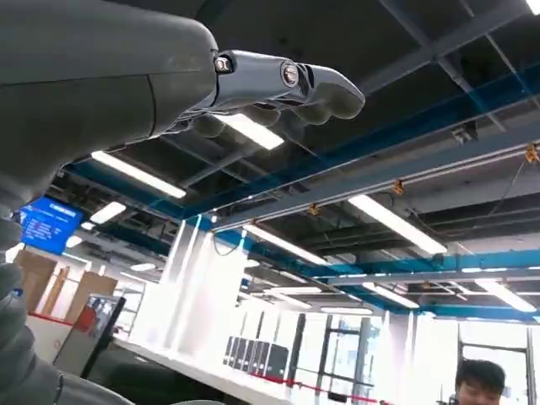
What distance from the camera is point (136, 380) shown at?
573 mm

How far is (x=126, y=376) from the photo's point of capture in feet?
1.868

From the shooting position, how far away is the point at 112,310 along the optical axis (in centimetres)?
101.3

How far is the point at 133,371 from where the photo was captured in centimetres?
57.6
